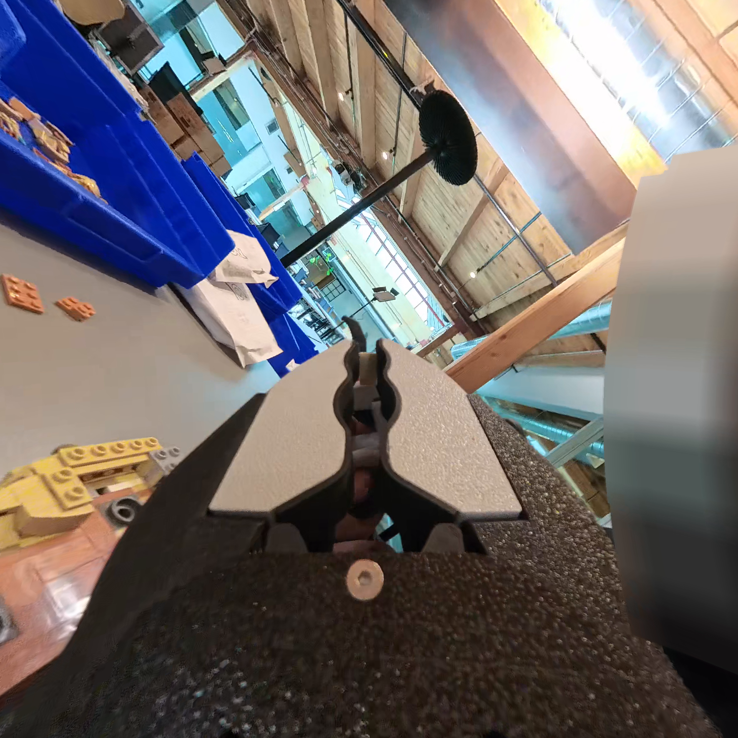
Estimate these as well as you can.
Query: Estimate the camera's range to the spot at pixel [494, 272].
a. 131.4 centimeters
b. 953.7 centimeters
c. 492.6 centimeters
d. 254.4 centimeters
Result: c
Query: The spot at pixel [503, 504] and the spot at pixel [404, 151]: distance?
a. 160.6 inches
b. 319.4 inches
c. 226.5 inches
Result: c
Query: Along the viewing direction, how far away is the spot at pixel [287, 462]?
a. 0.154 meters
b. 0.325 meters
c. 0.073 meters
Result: c
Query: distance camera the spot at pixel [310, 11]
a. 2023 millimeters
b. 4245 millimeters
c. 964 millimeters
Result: b
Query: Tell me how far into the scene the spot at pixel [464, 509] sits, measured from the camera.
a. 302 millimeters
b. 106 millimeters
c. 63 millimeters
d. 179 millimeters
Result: c
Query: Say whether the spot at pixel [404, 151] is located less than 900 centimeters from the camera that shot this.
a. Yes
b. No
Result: a
